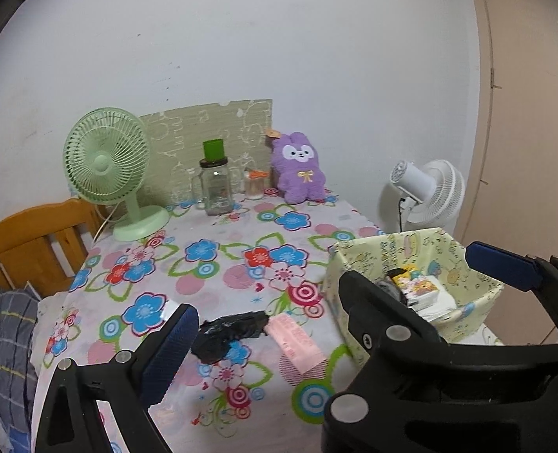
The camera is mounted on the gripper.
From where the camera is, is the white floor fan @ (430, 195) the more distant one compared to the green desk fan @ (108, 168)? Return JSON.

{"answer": true}

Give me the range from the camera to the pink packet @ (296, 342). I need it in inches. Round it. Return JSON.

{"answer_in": 11}

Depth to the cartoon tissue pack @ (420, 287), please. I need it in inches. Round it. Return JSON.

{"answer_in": 10}

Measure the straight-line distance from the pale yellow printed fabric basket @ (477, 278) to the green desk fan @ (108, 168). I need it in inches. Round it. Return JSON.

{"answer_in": 26}

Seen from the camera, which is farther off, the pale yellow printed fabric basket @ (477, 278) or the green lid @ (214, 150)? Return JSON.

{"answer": "green lid"}

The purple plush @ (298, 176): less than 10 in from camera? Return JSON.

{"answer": false}

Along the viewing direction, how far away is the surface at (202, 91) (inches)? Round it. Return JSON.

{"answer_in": 23}

